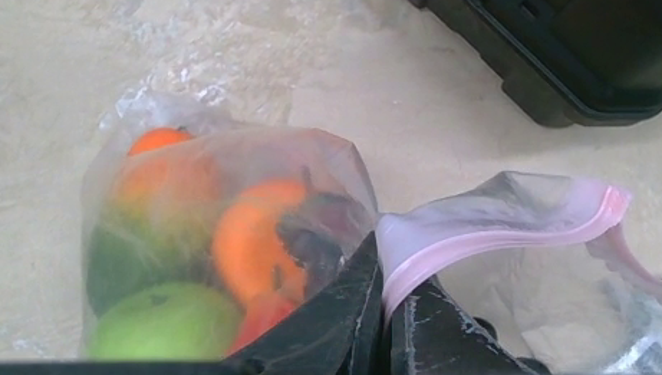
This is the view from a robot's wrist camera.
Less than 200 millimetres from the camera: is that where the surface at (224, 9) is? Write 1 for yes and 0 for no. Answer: 0
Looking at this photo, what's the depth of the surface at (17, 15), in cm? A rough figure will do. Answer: 42 centimetres
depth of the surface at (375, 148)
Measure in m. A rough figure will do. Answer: 0.40 metres
